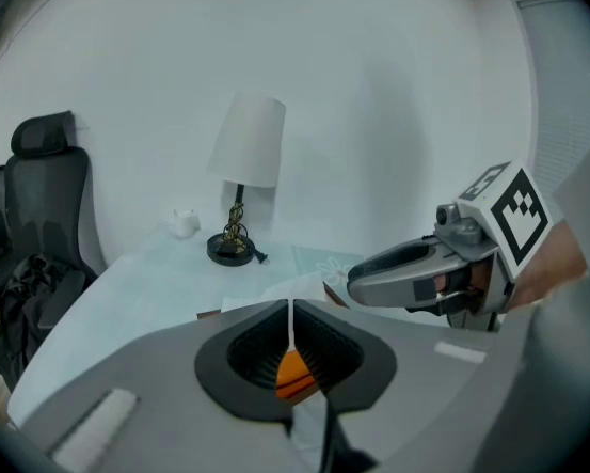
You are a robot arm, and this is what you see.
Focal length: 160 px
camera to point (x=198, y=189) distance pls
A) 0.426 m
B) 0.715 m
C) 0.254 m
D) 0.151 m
A)

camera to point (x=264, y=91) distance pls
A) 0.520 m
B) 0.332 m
B)

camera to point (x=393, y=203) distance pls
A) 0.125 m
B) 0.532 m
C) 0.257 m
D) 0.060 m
B)

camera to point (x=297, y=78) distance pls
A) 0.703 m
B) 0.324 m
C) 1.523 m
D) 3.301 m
B)

